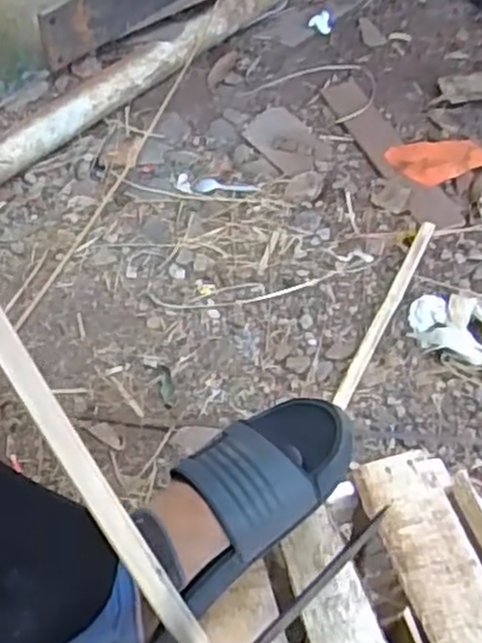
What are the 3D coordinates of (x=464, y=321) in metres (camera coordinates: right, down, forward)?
(0.384, 0.002, 1.347)

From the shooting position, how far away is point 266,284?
1433mm

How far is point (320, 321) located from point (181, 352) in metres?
0.258

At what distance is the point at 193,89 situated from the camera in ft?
5.940

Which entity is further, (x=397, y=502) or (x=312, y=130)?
(x=312, y=130)

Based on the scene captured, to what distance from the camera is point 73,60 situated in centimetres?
172.7

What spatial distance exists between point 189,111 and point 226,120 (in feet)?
0.298

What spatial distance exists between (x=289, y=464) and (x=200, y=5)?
160.2 cm

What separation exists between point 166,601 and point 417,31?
1824mm

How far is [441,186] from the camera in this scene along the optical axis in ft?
5.251

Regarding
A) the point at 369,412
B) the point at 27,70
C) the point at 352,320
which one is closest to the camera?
the point at 369,412

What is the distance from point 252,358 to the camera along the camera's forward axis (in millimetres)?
1321

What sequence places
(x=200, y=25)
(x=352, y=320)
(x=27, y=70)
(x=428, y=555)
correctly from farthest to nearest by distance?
(x=200, y=25) > (x=27, y=70) > (x=352, y=320) > (x=428, y=555)

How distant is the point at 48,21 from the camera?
5.330 ft

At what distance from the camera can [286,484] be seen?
0.579 metres

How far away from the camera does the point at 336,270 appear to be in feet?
4.776

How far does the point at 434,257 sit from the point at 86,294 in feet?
2.185

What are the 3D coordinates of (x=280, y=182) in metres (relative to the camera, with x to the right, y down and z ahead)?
(0.080, -0.293, 1.618)

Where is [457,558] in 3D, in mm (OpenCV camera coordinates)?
(181, 199, 646)

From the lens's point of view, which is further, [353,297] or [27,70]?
[27,70]

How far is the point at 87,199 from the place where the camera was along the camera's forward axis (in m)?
1.605

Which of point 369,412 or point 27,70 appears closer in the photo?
point 369,412

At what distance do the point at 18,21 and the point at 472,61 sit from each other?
3.478ft
